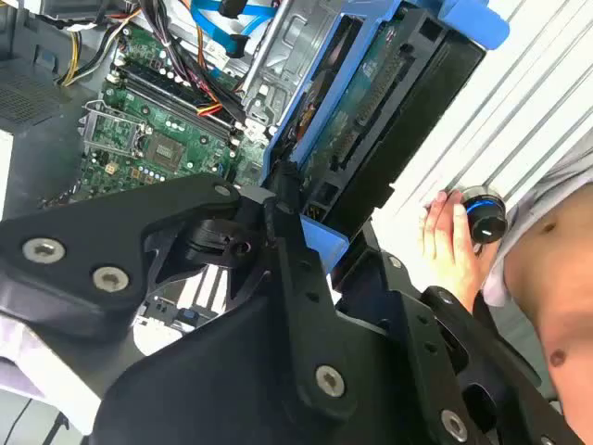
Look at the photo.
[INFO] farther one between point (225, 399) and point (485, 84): point (485, 84)
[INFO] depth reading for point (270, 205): 4.6 in
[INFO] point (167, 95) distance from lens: 16.3 in
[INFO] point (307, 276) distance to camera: 3.4 in
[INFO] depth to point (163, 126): 17.5 in
